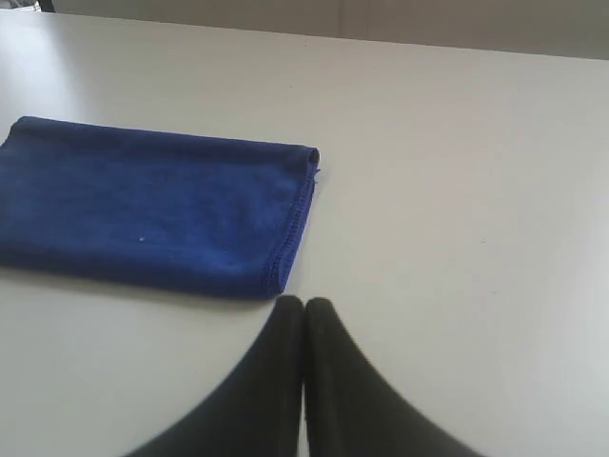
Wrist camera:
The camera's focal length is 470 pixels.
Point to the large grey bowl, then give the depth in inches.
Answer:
I can't see the large grey bowl here.
